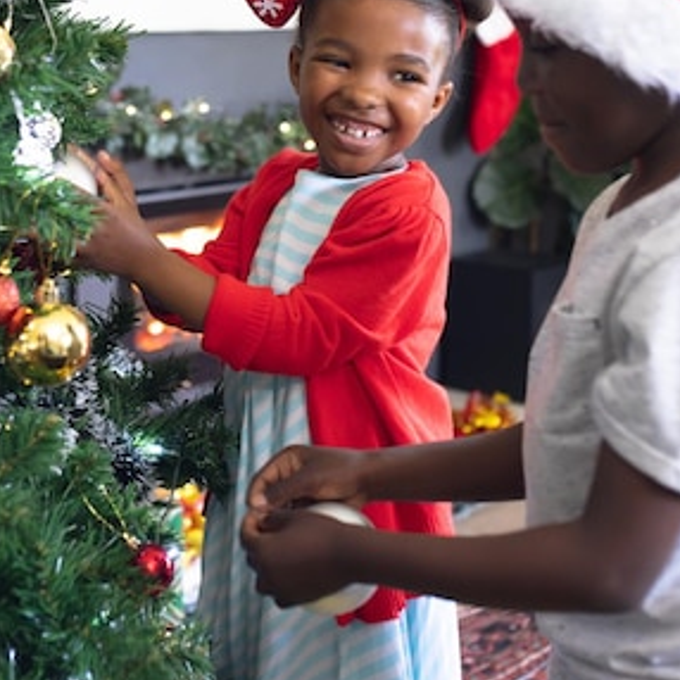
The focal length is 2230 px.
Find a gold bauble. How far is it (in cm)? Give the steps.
Pixel: (48, 341)
Endpoints: (32, 386), (53, 281)
Apparent size = sqrt((53 - 32)**2 + (386 - 281)**2) = 107 px
True size ~ 7.5 cm
Distance = focal length * true size / apparent size = 2230 * 7.5 / 107 = 156.3 cm
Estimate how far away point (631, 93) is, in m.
1.46
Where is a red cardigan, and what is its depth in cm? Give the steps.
Pixel: (348, 322)
Endpoints: (300, 155), (395, 616)
Apparent size = sqrt((395 - 300)**2 + (616 - 155)**2) = 471 px
True size ~ 38.7 cm
Distance = focal length * true size / apparent size = 2230 * 38.7 / 471 = 183.2 cm
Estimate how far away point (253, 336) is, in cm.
177.4
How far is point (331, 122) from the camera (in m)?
1.88
